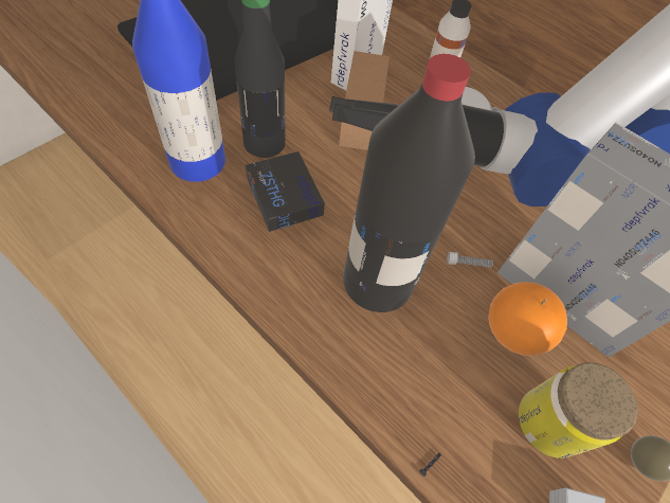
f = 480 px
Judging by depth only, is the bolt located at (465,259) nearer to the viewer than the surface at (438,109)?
No
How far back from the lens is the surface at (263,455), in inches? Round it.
53 in
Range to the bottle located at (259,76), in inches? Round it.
22 in
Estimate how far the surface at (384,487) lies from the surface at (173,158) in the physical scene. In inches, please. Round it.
43 in
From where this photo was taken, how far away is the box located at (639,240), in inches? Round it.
18 in
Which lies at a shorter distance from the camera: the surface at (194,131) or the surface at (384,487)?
The surface at (194,131)
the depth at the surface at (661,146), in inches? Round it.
24 in
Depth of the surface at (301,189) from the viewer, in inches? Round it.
25 in
